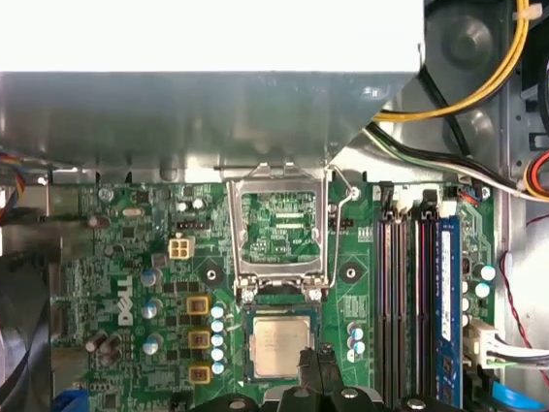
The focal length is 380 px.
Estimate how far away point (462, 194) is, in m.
0.200
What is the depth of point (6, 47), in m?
0.065
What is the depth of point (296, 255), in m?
0.209
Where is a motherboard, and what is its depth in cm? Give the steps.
Position in the image: (180, 316)
Endpoints: (58, 313), (493, 306)
Span in pixels = √((493 − 58)² + (313 − 306)²) = 435 px
Actual span ≈ 23.6 cm
Depth = focal length × actual span / span in pixels = 380 × 23.6 / 435 = 20.6 cm
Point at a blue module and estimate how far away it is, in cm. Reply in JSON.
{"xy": [447, 340], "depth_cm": 19.1}
